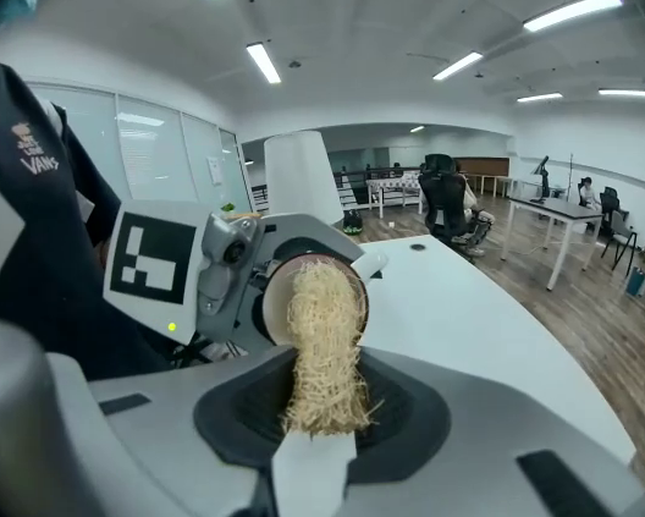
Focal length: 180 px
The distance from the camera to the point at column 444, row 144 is 4292 mm.
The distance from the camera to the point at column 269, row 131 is 3754 mm.
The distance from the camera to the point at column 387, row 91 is 3218 mm.
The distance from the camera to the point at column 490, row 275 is 1487 mm.
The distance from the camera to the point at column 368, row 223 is 3555 mm.
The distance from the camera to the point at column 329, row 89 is 3275 mm.
